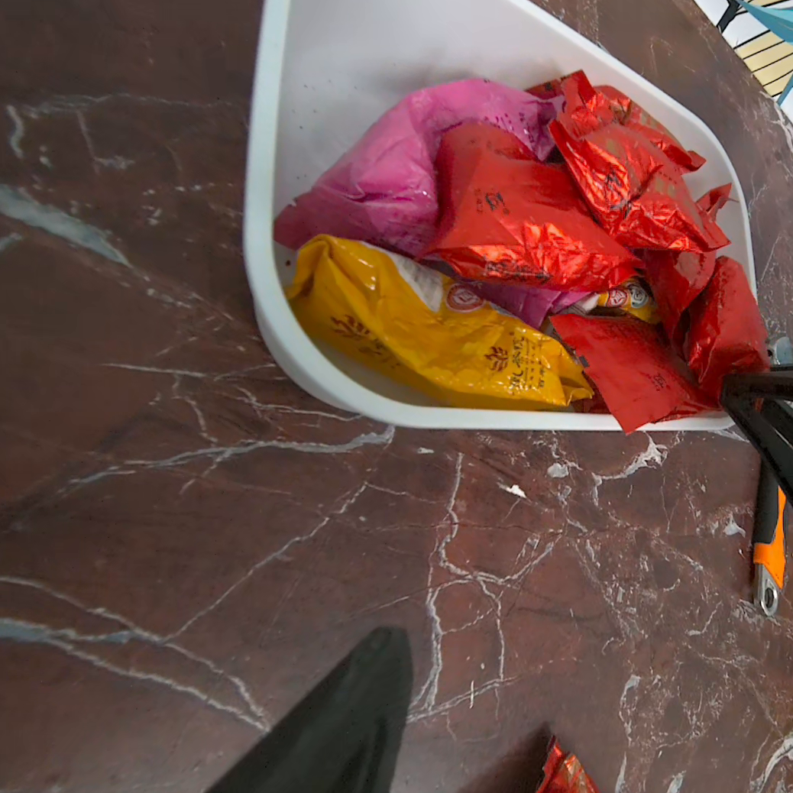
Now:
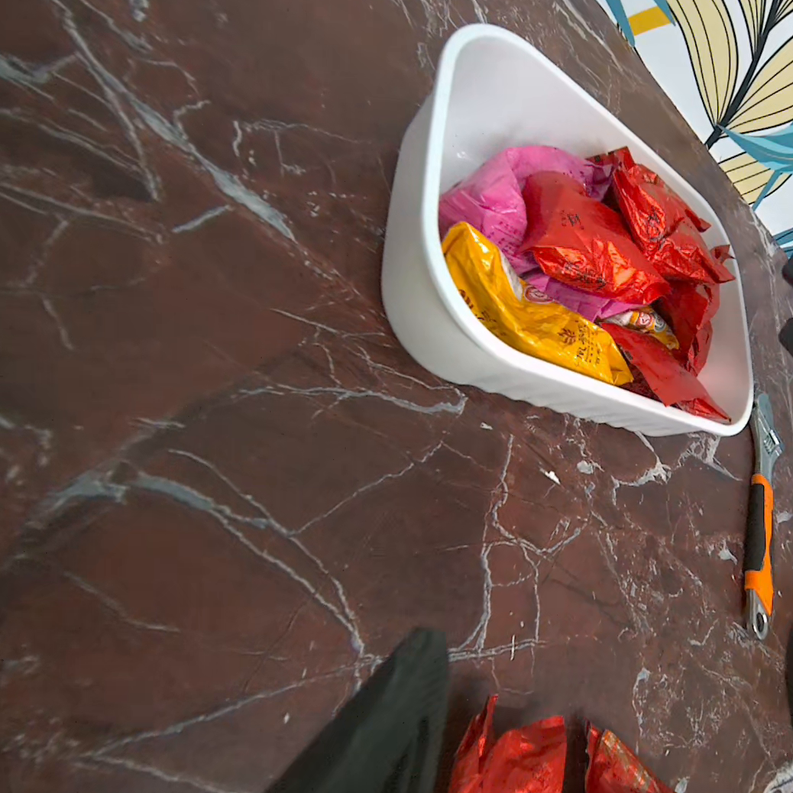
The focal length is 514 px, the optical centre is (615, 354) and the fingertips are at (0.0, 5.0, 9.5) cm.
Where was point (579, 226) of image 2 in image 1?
[503, 209]
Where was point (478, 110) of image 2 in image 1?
[376, 37]
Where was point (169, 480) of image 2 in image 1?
out of view
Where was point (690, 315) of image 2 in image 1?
[670, 294]
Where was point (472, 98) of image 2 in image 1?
[360, 22]
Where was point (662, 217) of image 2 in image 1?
[625, 176]
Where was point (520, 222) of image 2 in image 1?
[427, 207]
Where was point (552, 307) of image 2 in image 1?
[482, 315]
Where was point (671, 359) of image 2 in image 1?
[646, 353]
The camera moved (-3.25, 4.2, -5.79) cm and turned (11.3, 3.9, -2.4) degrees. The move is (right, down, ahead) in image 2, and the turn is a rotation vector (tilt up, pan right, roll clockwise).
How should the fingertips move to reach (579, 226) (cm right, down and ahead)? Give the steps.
Match in image 1: (503, 209)
Lens distortion: small
Without the rotation = (503, 209) rotated by (-11.3, -3.9, 2.4) degrees = (474, 307)
Shift in x = 474 - 579 = -105 px
Pixels from centre = 474 - 615 = -141 px
Depth = (focal length × move right - pixels from centre × move ahead) / shift = (514 × (-3.25) - (-141) × (-5.79)) / (-105) = (-1670.5 - 816.39) / (-105) = -2486.89 / (-105) = 23.7 cm
Right of the camera ≈ -1.6 cm
Down from the camera ≈ -5.6 cm
From the fingertips = (right, down, depth) - fingertips = (-1.6, -5.6, 23.7) - (0.0, 5.0, 9.5) = (-1.6, -10.6, 14.2) cm
Between the fingers? no
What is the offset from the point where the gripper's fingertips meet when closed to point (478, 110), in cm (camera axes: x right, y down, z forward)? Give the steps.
Match in image 1: (376, 37)
Lens distortion: small
Without the rotation = (376, 37) rotated by (-11.3, -3.9, 2.4) degrees = (368, 146)
Shift in x = 368 - 478 = -110 px
Pixels from centre = 368 - 615 = -247 px
Depth = (focal length × move right - pixels from centre × move ahead) / shift = (514 × (-3.25) - (-247) × (-5.79)) / (-110) = (-1670.5 - 1430.13) / (-110) = -3100.63 / (-110) = 28.2 cm
Right of the camera ≈ -7.5 cm
Down from the camera ≈ -12.6 cm
From the fingertips = (right, down, depth) - fingertips = (-7.5, -12.6, 28.2) - (0.0, 5.0, 9.5) = (-7.5, -17.6, 18.7) cm
Between the fingers? no
